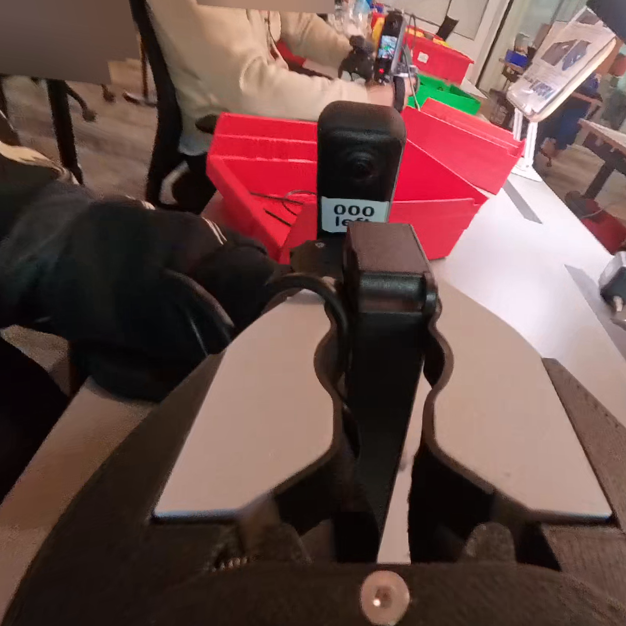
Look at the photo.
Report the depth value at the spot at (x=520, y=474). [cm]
6.4 centimetres

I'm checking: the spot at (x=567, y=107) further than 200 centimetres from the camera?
Yes

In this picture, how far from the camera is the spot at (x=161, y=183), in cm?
116.1 centimetres

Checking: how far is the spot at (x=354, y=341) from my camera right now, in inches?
4.6 inches

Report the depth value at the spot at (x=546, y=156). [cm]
428.6 centimetres

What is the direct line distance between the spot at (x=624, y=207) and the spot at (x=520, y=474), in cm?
449.0 centimetres

